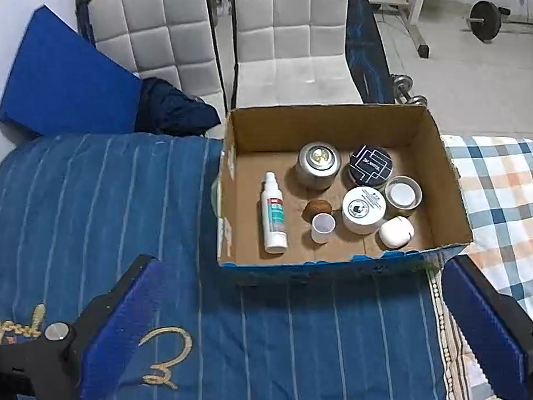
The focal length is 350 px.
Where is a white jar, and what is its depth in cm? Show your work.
Position in the image: (363, 209)
Edge pixels: (364, 186), (364, 234)
Apparent span = 234 - 186 = 48 px
Actual span: about 7.3 cm
Depth = focal length * actual span / apparent span = 350 * 7.3 / 48 = 53.2 cm
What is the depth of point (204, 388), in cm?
38.2
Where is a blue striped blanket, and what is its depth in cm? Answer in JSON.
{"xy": [242, 368], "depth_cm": 40.3}
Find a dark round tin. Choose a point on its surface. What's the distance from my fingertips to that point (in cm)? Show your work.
Where the fingertips would meet: at (301, 247), depth: about 13.1 cm
Dark round tin: at (371, 164), depth: about 56.4 cm
Ahead = object depth - fingertip depth = 56.4 - 13.1 = 43.3 cm
Right of the fingertips: about 11.3 cm
Down from the fingertips: about -2.1 cm
Straight-line distance = sqrt(ahead^2 + right^2 + down^2) = sqrt(43.3^2 + 11.3^2 + (-2.1)^2) = 44.8 cm
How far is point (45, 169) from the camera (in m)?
0.509
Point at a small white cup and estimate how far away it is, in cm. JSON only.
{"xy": [323, 227], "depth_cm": 49.9}
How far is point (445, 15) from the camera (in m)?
2.265
